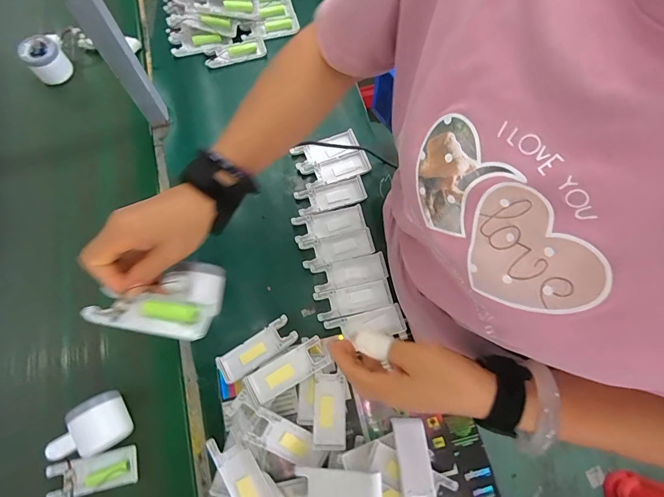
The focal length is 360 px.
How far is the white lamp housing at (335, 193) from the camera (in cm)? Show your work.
Opposite edges: (295, 198), (363, 184)
Real size: about 10.7 cm
Size in pixels = sqrt((363 - 295)^2 + (198 - 184)^2) = 69 px
Depth = focal length * real size / size in pixels = 360 * 10.7 / 69 = 55.8 cm
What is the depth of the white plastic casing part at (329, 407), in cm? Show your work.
Opposite edges: (329, 374), (329, 450)
Real size: about 9.5 cm
Size in pixels = 450 - 374 = 76 px
Depth = focal length * real size / size in pixels = 360 * 9.5 / 76 = 45.0 cm
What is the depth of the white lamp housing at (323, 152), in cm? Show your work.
Opposite edges: (291, 155), (354, 134)
Real size: about 10.5 cm
Size in pixels = sqrt((354 - 291)^2 + (155 - 134)^2) = 66 px
Depth = focal length * real size / size in pixels = 360 * 10.5 / 66 = 57.3 cm
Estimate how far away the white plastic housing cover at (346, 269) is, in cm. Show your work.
Opposite edges: (314, 287), (387, 269)
Real size: about 10.7 cm
Size in pixels = sqrt((387 - 314)^2 + (287 - 269)^2) = 75 px
Depth = focal length * real size / size in pixels = 360 * 10.7 / 75 = 51.4 cm
